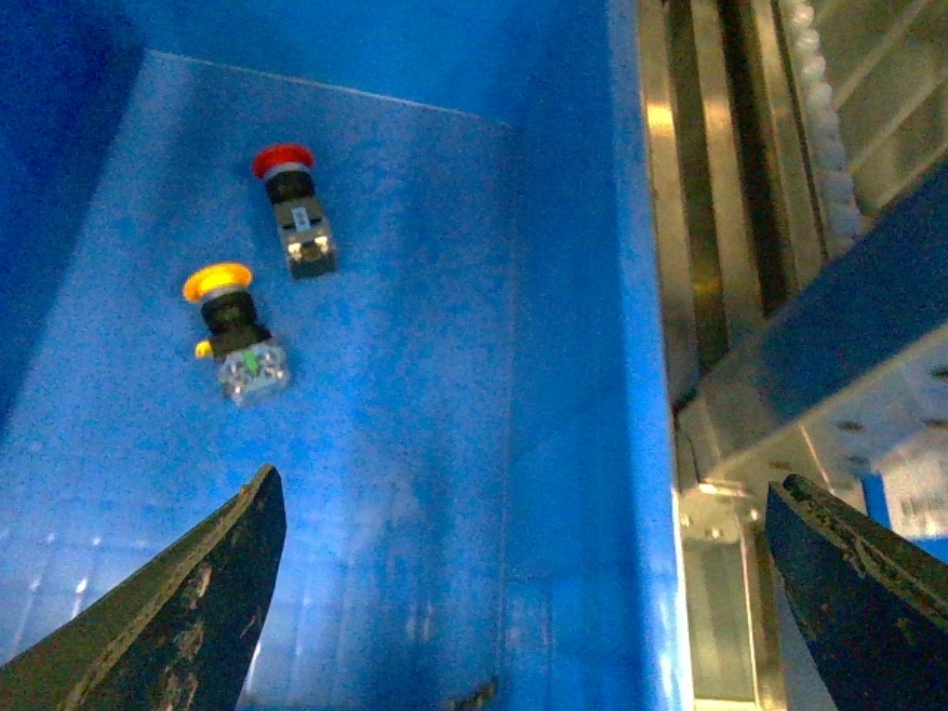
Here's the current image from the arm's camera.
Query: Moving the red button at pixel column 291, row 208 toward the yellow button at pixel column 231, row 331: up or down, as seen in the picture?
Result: Down.
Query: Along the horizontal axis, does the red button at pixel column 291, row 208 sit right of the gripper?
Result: No.
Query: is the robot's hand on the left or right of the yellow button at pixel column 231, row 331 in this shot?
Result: Right.
